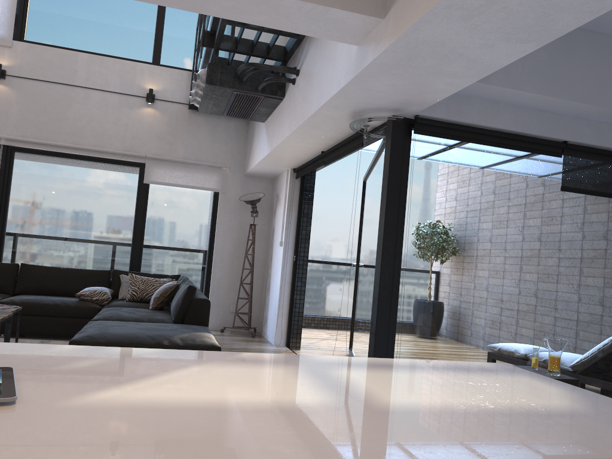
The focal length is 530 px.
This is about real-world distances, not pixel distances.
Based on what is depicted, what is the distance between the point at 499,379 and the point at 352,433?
2.46 feet

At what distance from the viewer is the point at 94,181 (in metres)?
6.59

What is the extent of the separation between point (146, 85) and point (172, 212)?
163 cm

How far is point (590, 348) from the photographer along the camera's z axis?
4124 millimetres

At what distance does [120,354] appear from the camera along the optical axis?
4.39 feet

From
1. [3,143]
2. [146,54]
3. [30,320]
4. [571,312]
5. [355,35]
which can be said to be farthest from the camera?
[146,54]

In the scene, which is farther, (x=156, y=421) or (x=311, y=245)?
(x=311, y=245)

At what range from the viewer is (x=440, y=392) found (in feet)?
4.02

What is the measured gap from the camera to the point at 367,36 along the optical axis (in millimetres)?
2848

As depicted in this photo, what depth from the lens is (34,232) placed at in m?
6.40

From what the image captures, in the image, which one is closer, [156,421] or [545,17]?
[156,421]

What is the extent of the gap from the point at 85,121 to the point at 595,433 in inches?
261

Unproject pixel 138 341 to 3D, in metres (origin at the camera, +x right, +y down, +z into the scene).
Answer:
(-1.13, 0.70, 3.58)

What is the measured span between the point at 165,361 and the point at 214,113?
465 cm

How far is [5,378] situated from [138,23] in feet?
22.0

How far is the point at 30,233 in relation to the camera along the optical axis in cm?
638

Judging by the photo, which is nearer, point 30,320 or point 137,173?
point 30,320

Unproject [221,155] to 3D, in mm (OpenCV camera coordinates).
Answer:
(-1106, -1079, 6928)

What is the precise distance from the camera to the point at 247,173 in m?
6.82

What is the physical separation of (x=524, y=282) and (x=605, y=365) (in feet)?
3.25

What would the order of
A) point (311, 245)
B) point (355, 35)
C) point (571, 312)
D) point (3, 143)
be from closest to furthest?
point (355, 35)
point (571, 312)
point (3, 143)
point (311, 245)

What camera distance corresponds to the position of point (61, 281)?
5.90 metres

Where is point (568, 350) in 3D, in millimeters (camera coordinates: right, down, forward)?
(2012, 867, 4069)
